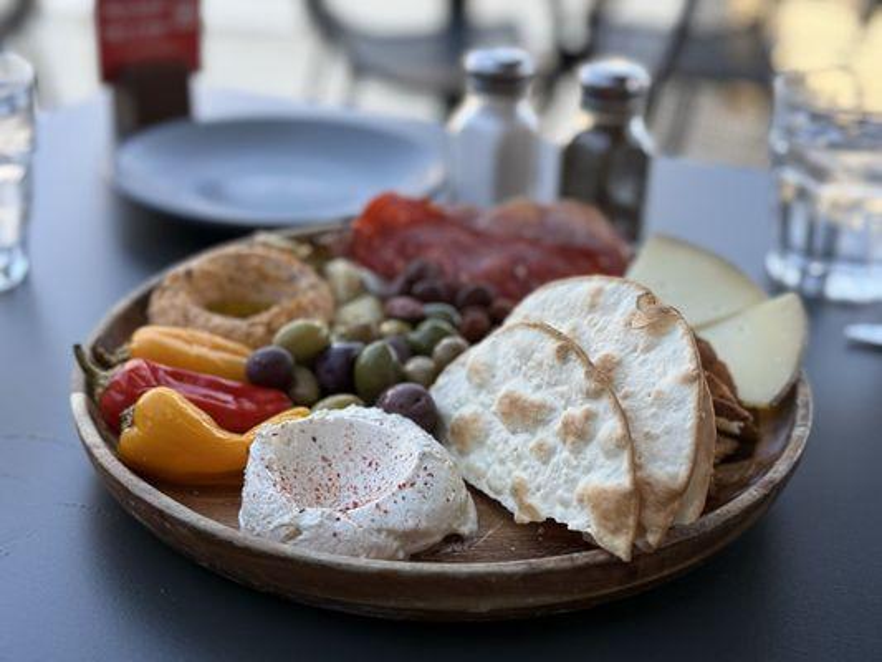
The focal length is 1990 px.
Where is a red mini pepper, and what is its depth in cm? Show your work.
Location: (187, 384)
Edge pixels: (86, 378), (290, 407)
Size in the image = √((290 - 86)² + (407 - 378)²) = 206 px
True size ≈ 9.1 cm
Distance = focal length · true size / size in the image = 1990 · 9.1 / 206 = 87.9 cm
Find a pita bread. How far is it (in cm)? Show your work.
Location: (641, 386)
Edge pixels: (588, 277), (700, 512)
Size in the image = √((700 - 588)² + (512 - 277)²) = 260 px
True size ≈ 10.4 cm
Distance = focal length · true size / size in the image = 1990 · 10.4 / 260 = 79.6 cm
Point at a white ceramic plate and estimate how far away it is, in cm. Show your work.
Location: (280, 166)
Edge pixels: (115, 176), (442, 156)
Size in the image = √((442 - 115)² + (176 - 156)²) = 328 px
True size ≈ 20.4 cm
Distance = focal length · true size / size in the image = 1990 · 20.4 / 328 = 123.8 cm
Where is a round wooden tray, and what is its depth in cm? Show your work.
Location: (444, 566)
Edge pixels: (111, 492), (742, 532)
Size in the image = √((742 - 111)² + (532 - 492)²) = 632 px
True size ≈ 24.6 cm
Distance = focal length · true size / size in the image = 1990 · 24.6 / 632 = 77.5 cm
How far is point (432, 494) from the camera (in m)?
0.784
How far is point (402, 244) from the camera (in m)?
1.045
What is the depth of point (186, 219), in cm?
112.1
